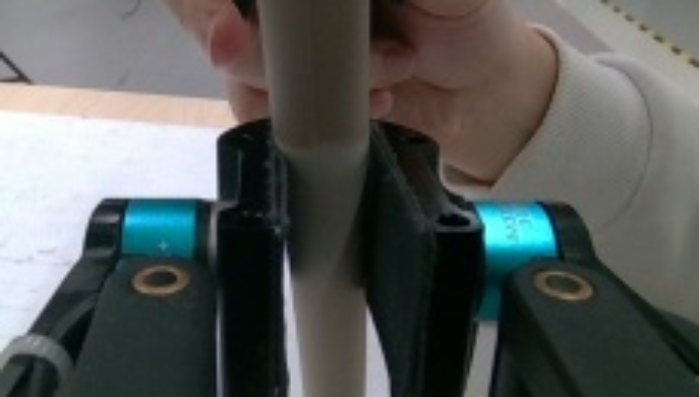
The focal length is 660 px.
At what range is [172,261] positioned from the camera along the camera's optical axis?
72 millimetres

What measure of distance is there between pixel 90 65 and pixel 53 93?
1889 millimetres

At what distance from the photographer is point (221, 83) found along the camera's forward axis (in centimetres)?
228.7

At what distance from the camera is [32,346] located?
0.209 ft

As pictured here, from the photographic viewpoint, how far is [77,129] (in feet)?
1.667

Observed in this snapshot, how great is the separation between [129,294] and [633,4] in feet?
13.209

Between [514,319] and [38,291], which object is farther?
[38,291]

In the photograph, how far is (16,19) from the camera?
270.0 cm

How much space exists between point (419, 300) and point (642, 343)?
0.080ft

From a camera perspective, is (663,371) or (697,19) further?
(697,19)

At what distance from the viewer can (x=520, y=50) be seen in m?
0.230

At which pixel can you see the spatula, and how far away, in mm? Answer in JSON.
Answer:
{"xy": [309, 41], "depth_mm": 78}

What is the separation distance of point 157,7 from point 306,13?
3.228m

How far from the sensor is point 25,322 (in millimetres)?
322

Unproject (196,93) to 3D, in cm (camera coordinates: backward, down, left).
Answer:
(-220.8, -36.1, 52.5)

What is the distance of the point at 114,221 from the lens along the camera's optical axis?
0.082m

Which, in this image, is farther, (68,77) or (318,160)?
(68,77)

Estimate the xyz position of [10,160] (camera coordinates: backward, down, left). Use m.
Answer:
(-0.454, -0.027, 0.247)
